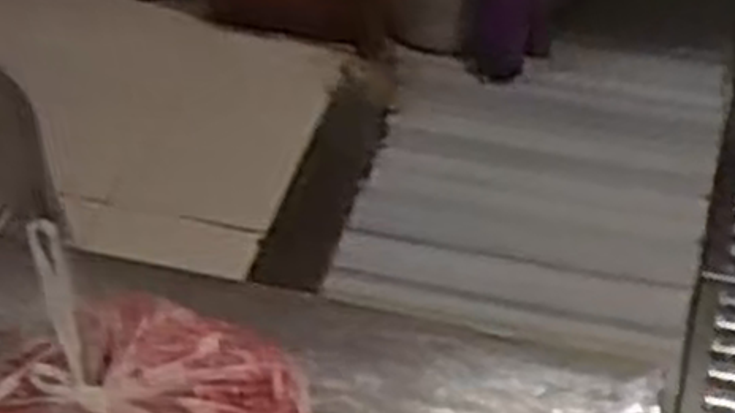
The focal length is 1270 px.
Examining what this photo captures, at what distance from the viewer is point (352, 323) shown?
34.98 inches

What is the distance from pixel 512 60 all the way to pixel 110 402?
1507mm

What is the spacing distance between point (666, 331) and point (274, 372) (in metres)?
1.16

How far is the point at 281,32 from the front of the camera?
210.6 centimetres

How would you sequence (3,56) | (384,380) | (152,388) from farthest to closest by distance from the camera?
(3,56)
(384,380)
(152,388)

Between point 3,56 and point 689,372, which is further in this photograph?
point 3,56

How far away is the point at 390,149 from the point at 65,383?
1.25 m

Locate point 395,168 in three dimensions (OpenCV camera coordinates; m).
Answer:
(0.043, -0.058, 1.954)

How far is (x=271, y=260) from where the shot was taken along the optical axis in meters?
1.88

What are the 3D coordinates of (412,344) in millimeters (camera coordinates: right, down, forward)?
(31, 95, 878)

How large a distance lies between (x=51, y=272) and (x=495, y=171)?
50.01 inches

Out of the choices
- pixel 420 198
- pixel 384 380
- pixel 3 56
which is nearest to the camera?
pixel 384 380

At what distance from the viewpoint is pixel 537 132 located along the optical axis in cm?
199.3

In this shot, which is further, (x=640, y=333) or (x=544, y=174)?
(x=544, y=174)

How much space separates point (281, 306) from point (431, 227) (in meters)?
1.00

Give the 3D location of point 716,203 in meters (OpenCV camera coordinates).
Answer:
(0.552, -0.005, 1.981)

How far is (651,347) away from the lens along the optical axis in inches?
70.17

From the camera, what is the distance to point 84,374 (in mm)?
742

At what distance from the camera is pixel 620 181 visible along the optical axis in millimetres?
1952

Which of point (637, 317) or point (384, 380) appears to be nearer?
point (384, 380)

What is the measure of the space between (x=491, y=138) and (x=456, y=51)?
9.78 inches

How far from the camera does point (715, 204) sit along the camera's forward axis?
1.99 meters

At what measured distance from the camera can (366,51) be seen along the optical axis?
205.8 centimetres
